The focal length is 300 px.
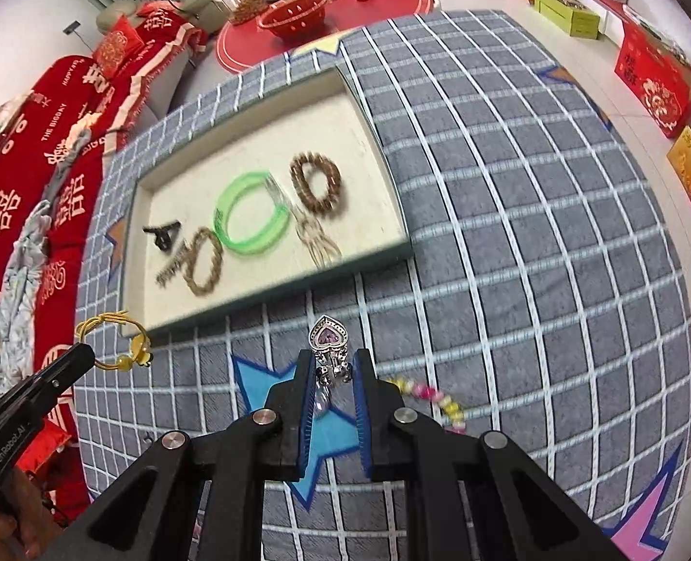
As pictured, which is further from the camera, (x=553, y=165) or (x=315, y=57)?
(x=315, y=57)

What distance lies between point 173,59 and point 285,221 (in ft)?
6.128

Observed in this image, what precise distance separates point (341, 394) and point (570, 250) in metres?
0.196

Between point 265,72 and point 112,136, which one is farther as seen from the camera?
point 112,136

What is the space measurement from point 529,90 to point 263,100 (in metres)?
0.275

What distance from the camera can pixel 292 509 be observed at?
179 millimetres

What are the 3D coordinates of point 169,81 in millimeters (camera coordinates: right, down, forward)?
(-995, -1161, 1212)

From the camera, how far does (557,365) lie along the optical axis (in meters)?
0.156

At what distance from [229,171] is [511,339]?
29.9 centimetres

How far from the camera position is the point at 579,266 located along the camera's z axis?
166 mm

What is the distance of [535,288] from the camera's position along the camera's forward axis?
0.572 ft

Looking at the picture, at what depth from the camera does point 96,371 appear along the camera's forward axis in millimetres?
290

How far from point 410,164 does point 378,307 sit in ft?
0.387

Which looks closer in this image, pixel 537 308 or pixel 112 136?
pixel 537 308

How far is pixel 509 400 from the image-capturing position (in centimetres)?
16.1

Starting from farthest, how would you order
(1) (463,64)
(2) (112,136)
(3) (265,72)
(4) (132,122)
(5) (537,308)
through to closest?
(4) (132,122) > (2) (112,136) > (3) (265,72) > (1) (463,64) > (5) (537,308)

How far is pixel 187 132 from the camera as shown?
34.9 cm

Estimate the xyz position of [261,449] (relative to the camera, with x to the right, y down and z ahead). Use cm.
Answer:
(-2.0, 4.2, 6.3)

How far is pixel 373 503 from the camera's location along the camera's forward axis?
0.166m

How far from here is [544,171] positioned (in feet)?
0.623

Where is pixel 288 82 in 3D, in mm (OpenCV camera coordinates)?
(-68, -248, 308)

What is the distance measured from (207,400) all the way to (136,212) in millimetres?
246

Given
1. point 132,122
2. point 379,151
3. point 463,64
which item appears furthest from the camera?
point 132,122
